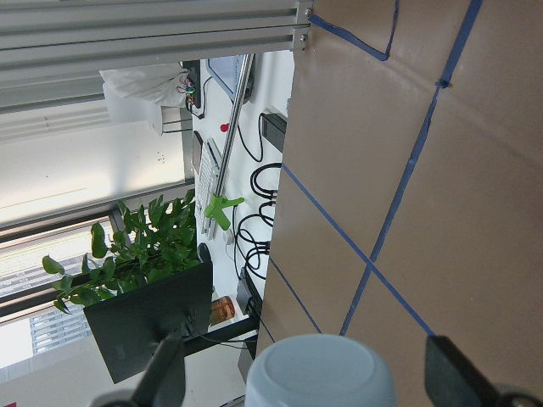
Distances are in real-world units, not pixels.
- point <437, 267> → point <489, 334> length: 78 mm
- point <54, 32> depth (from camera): 364 mm
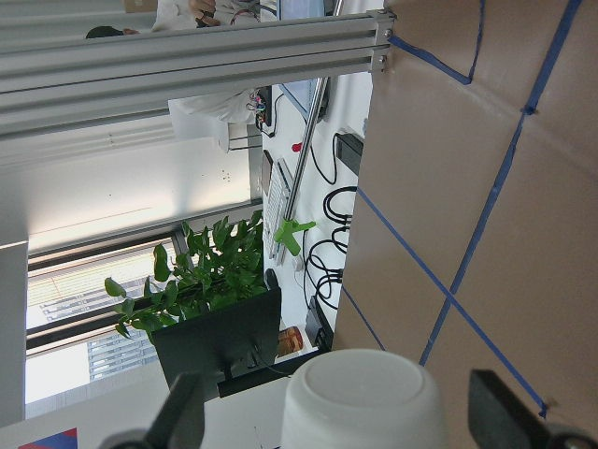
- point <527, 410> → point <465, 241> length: 396 mm
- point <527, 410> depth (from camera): 118 mm
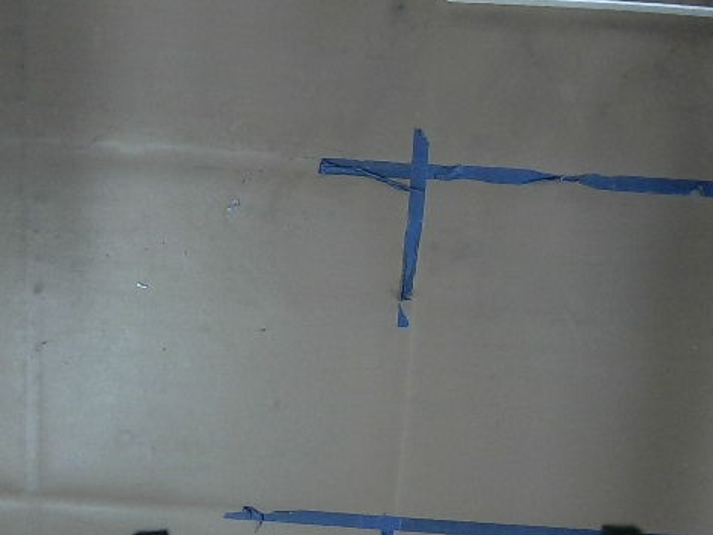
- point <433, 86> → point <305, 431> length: 241 mm
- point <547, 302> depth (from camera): 466 mm
